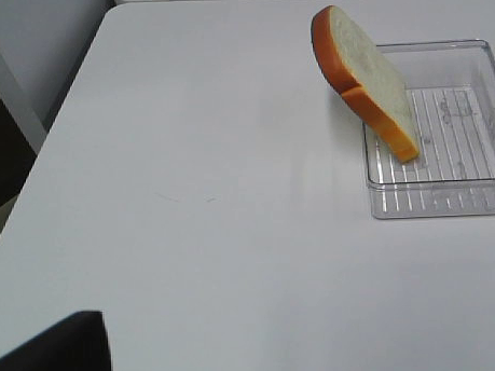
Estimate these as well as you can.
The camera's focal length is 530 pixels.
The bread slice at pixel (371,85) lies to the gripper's right.
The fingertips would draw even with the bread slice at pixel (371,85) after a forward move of 35.3cm.
